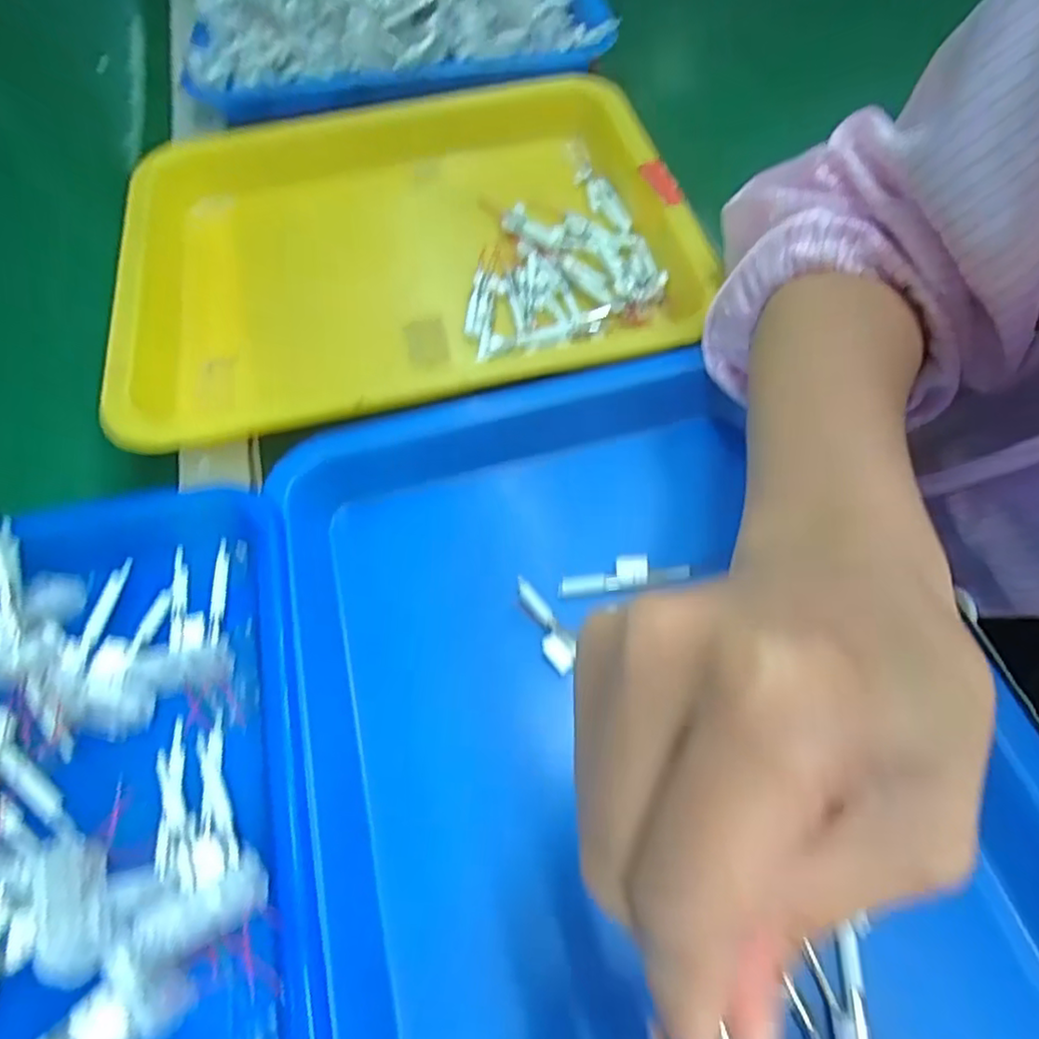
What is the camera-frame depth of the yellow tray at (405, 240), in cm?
39.6
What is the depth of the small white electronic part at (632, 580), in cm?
28.5
